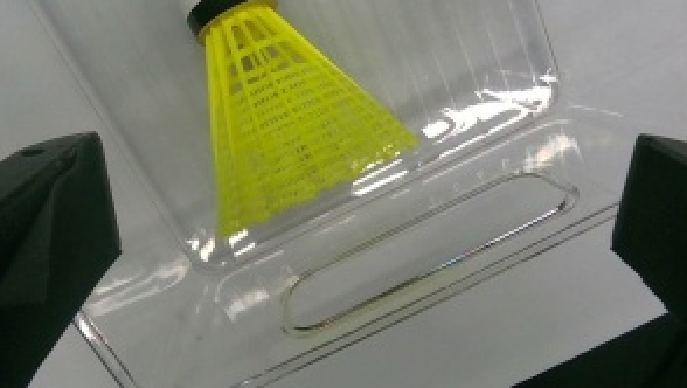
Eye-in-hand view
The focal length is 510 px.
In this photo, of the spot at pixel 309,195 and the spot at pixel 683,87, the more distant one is the spot at pixel 683,87.
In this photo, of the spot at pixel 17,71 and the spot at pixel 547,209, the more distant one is the spot at pixel 547,209.
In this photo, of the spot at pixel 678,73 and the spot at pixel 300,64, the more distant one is the spot at pixel 678,73.
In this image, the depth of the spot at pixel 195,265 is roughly 193 millimeters.
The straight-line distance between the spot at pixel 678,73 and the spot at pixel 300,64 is 152 millimeters.
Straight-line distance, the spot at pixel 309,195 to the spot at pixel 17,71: 107 millimeters.
